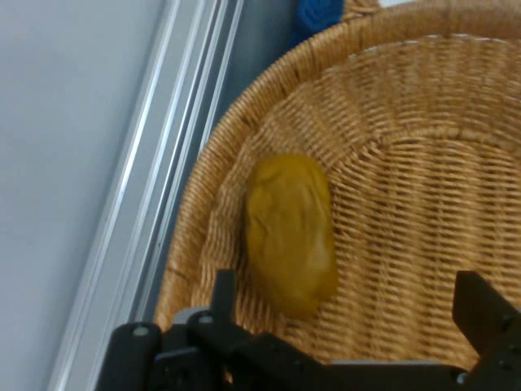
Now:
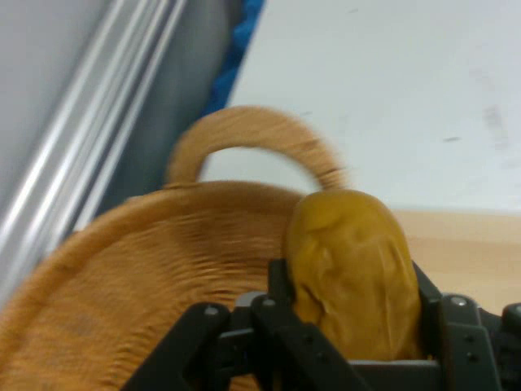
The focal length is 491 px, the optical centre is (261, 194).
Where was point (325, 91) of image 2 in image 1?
out of view
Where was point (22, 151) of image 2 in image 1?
[146, 40]
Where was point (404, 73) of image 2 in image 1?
out of view
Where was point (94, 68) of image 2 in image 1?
out of view
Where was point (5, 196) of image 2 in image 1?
[138, 84]
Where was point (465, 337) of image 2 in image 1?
on the gripper
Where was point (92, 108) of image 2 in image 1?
out of view
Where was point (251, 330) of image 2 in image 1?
on the gripper
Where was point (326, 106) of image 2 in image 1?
out of view
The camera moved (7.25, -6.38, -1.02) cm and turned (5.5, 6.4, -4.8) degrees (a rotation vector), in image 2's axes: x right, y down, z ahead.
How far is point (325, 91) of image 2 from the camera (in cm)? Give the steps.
Same point in image 1: out of view, so can't triangulate
Depth by eye ≈ 49.9 cm
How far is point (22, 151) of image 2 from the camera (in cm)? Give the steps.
Same point in image 1: (146, 40)
Lens distortion: small
Without the rotation = (146, 40) rotated by (-5.5, -6.4, 4.8) degrees = (102, 75)
Disparity in x = 102 − 22 = 80 px
Pixels from centre = 102 − 261 = -159 px
Depth = (focal length × move right − pixels from centre × move ahead) / disparity = (491 × 7.25 − (-159) × (-1.02)) / 80 = (3559.75 − 162.18) / 80 = 3397.57 / 80 = 42.5 cm
